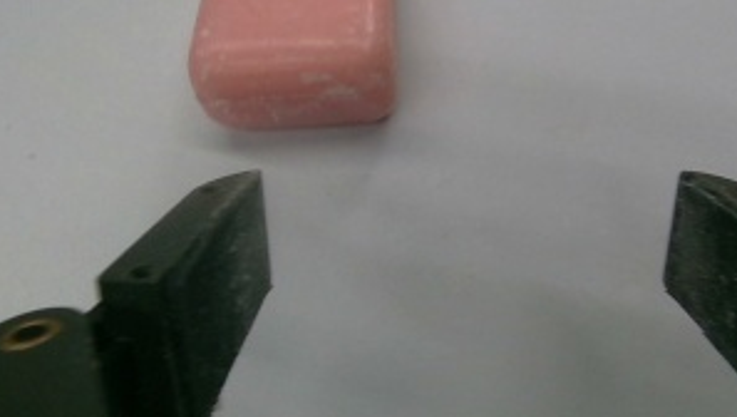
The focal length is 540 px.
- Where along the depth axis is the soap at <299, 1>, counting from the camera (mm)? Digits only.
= 140
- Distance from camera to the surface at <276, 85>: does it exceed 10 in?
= No
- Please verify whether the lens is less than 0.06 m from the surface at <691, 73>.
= No
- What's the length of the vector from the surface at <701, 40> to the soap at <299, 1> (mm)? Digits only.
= 115
